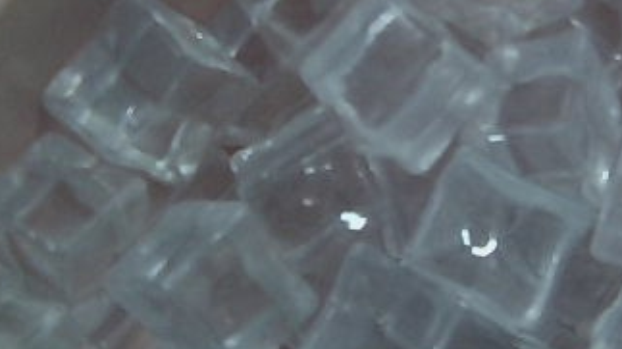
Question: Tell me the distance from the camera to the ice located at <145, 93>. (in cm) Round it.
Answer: 15

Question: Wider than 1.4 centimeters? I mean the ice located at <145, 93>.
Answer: Yes

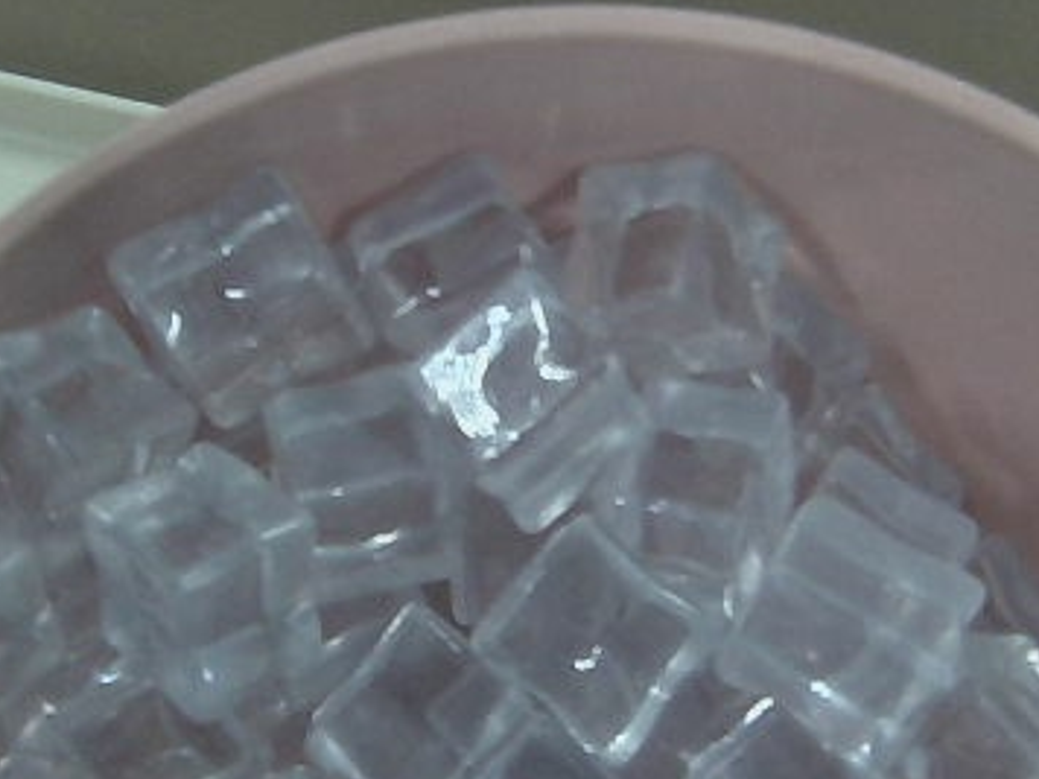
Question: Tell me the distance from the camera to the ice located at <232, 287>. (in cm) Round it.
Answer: 17

